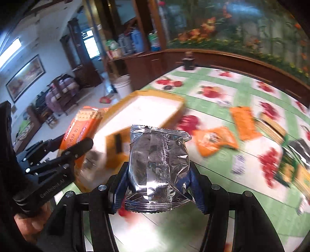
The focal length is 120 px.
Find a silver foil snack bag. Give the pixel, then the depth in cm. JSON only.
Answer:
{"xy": [158, 166], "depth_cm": 10.0}

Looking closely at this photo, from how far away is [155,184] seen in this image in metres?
0.090

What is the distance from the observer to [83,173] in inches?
8.30

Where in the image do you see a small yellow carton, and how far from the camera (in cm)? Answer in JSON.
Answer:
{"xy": [116, 141], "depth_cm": 24.9}

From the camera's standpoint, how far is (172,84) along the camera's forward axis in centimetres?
42.2

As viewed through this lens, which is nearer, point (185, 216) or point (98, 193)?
point (98, 193)

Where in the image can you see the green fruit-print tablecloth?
(265, 200)

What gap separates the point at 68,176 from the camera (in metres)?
0.086

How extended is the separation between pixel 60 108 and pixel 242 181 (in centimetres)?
347.5

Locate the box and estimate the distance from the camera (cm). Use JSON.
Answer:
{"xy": [147, 104], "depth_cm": 34.8}

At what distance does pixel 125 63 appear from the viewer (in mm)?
1442

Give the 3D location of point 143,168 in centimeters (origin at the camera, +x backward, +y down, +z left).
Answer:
(-9.8, 3.0, 1.2)

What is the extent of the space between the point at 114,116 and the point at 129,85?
163.1 centimetres

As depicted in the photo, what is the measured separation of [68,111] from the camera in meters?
2.482

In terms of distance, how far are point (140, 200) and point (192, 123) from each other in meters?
0.219

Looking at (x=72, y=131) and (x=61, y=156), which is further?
(x=72, y=131)

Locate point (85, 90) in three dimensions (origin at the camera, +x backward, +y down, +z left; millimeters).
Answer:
(-3229, -1410, 2409)

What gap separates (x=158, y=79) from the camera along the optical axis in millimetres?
458

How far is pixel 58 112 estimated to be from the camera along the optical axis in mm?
2351

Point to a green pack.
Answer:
(291, 166)

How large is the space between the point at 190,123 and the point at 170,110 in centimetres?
7.1

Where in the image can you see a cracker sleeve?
(271, 124)

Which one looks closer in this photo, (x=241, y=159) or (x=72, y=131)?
(x=72, y=131)
